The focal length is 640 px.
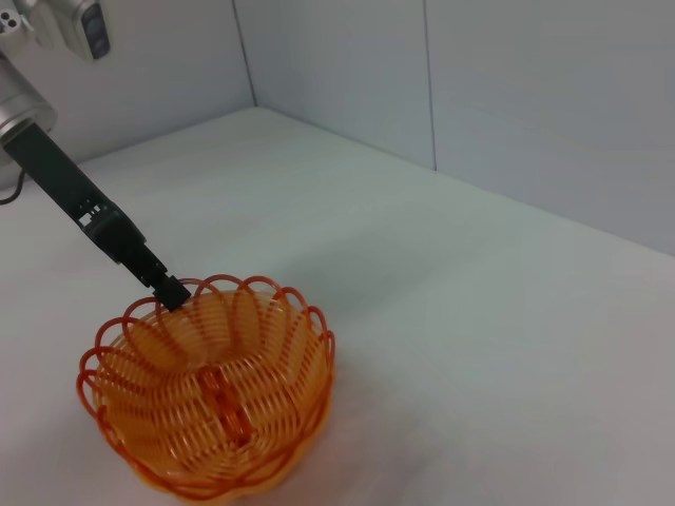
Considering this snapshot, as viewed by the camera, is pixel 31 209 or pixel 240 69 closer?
pixel 31 209

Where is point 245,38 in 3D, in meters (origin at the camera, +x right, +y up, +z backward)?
(-0.131, 0.285, -0.847)

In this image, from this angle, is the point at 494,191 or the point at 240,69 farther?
the point at 240,69

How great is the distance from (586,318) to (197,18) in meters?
0.637

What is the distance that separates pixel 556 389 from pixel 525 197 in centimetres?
22.5

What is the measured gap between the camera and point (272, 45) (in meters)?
0.795

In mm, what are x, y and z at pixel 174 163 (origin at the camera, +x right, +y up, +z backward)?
(-201, 107, -758)

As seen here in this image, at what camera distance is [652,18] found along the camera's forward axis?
1.300 feet

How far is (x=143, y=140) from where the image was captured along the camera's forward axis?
2.760ft

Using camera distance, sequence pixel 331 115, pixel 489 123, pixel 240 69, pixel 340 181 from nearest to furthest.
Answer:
1. pixel 489 123
2. pixel 340 181
3. pixel 331 115
4. pixel 240 69

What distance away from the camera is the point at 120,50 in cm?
78.1

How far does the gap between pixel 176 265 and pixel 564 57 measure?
1.141ft

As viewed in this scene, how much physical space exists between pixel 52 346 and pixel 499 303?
324mm

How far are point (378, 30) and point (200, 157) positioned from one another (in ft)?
0.885

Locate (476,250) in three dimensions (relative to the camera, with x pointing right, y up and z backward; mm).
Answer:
(103, 3, -499)

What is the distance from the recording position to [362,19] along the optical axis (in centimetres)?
62.8

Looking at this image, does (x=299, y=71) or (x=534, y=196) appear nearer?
(x=534, y=196)

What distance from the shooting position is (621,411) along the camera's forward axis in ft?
1.130

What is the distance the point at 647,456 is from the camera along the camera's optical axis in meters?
0.318

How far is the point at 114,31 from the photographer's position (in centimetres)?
76.7

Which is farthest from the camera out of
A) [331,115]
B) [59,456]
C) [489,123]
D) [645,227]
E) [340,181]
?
[331,115]

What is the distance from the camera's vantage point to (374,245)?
52.8 centimetres

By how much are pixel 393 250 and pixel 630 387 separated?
213mm
